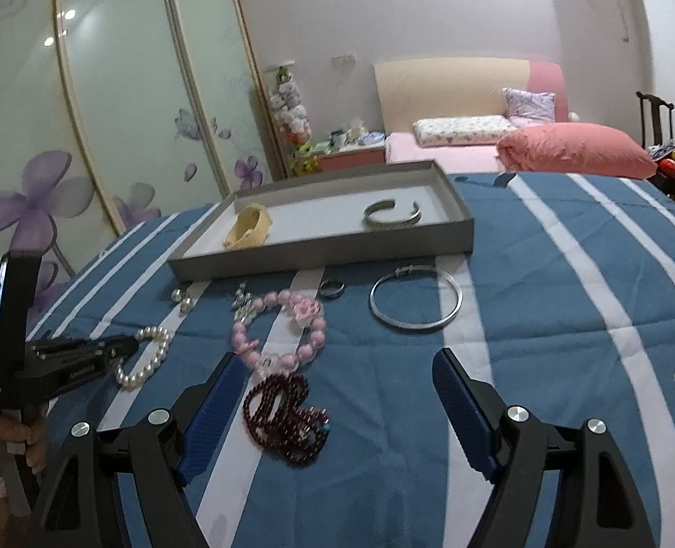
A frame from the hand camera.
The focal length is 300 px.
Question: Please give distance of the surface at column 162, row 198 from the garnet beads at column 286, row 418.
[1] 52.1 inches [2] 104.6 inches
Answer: 1

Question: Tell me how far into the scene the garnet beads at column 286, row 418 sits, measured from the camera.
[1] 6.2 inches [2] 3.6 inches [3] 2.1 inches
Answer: 1

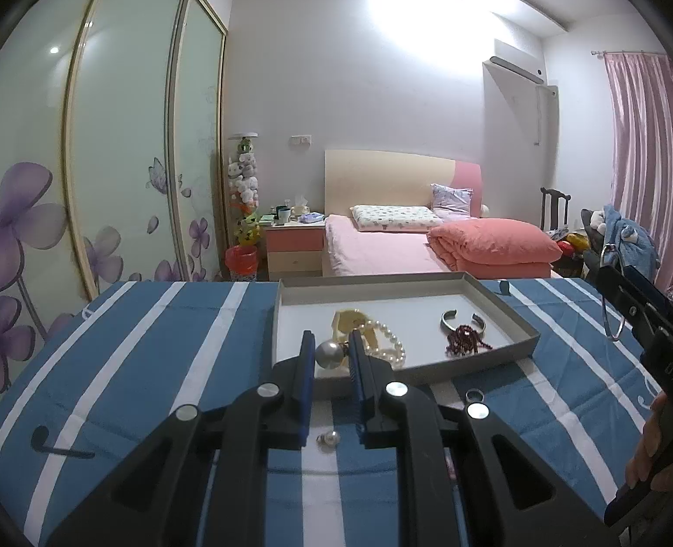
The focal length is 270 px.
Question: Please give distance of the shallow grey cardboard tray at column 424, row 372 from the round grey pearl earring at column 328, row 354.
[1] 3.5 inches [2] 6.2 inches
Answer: 2

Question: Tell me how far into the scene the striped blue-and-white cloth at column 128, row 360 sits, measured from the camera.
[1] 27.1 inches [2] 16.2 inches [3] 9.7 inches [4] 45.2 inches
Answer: 3

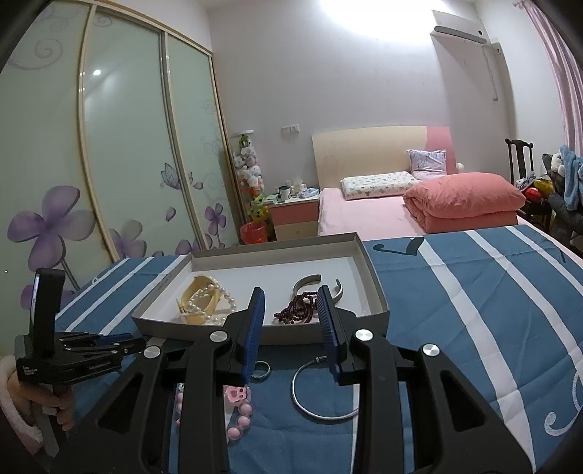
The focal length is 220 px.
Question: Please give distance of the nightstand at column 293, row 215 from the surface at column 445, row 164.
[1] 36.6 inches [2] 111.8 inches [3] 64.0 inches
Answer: 3

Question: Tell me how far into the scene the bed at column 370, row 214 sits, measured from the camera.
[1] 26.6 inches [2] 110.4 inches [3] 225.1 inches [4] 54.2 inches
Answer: 4

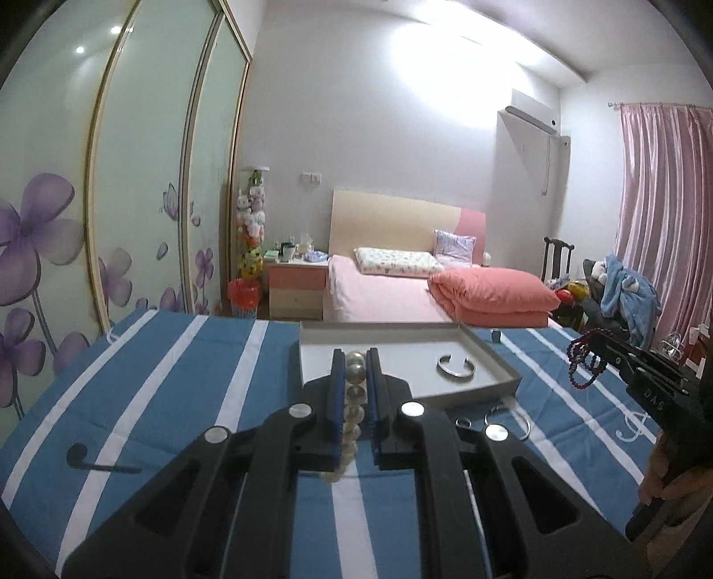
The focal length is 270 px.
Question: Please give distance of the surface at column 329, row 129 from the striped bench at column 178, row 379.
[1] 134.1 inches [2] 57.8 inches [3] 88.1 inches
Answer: 3

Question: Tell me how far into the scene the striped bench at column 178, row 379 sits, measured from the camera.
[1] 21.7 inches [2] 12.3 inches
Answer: 2

